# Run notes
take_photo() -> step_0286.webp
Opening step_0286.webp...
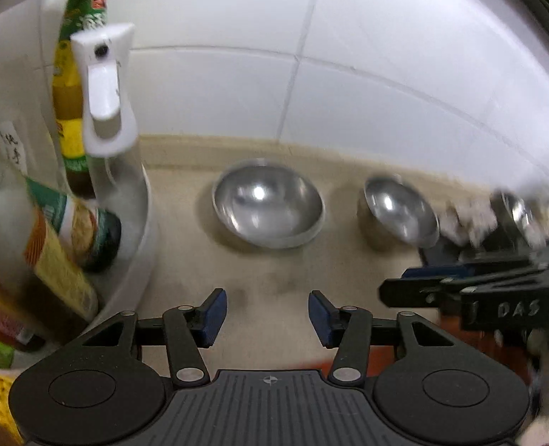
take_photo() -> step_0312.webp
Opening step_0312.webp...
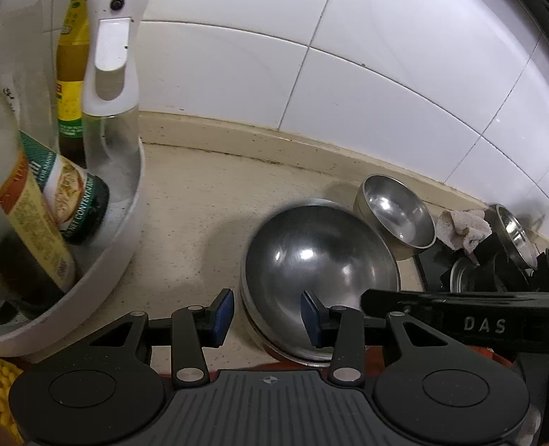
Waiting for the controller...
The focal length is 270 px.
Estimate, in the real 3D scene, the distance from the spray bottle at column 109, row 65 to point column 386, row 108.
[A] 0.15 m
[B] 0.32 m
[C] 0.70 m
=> B
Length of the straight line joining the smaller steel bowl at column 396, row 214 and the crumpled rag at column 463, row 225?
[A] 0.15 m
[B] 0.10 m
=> A
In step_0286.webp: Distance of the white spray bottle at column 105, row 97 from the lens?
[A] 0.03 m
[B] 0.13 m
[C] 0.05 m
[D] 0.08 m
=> B
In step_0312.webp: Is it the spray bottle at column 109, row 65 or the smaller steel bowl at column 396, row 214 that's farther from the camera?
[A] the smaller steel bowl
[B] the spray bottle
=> A
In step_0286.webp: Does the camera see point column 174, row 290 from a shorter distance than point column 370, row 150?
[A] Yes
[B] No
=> A
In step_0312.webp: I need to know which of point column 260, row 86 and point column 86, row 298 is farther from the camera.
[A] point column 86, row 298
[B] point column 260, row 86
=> B
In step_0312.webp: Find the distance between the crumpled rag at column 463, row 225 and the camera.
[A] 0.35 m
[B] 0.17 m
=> A
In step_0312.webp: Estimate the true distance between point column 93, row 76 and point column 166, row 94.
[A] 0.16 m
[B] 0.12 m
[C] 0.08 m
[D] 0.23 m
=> A
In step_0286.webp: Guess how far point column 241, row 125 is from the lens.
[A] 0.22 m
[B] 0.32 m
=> B
